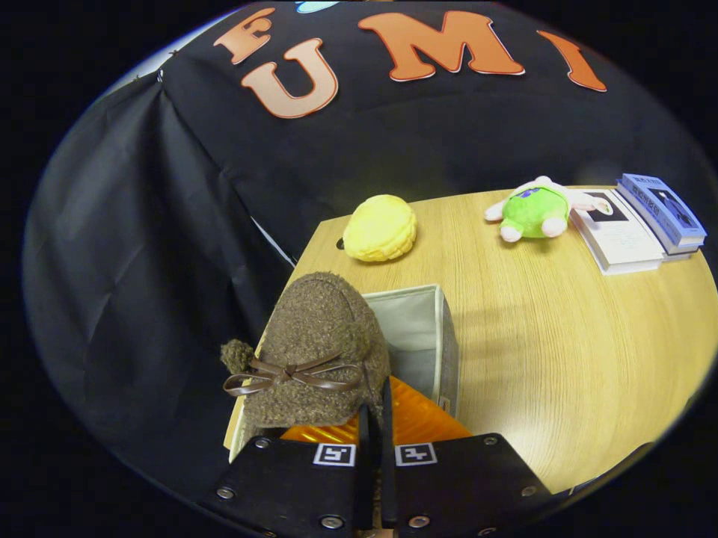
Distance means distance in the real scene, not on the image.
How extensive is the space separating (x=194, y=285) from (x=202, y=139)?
660mm

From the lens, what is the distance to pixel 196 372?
0.65 meters

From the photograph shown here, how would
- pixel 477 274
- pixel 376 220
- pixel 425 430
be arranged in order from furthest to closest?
pixel 376 220 > pixel 477 274 > pixel 425 430

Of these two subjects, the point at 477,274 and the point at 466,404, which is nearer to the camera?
the point at 466,404

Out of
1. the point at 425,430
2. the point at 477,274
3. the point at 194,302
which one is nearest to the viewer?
the point at 425,430

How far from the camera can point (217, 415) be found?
0.64 metres

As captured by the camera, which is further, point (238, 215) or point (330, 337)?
point (238, 215)

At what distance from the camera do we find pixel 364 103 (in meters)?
0.54

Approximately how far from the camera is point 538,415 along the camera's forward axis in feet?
0.66

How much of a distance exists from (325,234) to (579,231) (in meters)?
0.68

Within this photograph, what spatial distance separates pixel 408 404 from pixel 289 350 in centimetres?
7.4

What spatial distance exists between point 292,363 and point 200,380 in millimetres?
842

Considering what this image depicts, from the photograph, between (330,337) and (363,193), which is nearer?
(330,337)

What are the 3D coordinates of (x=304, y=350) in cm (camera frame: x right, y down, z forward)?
(-3.1, 5.2, 12.9)

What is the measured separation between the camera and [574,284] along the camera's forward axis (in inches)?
11.72

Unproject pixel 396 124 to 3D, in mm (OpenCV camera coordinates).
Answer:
(96, -468, 571)

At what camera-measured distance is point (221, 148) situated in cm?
73.3

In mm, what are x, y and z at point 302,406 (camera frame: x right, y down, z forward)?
(-28, 73, 96)

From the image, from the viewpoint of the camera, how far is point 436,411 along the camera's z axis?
0.09m

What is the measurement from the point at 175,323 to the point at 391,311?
0.78 m

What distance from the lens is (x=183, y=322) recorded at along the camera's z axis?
2.192 feet

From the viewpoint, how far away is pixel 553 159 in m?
0.47

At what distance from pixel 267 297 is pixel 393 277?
0.69 m
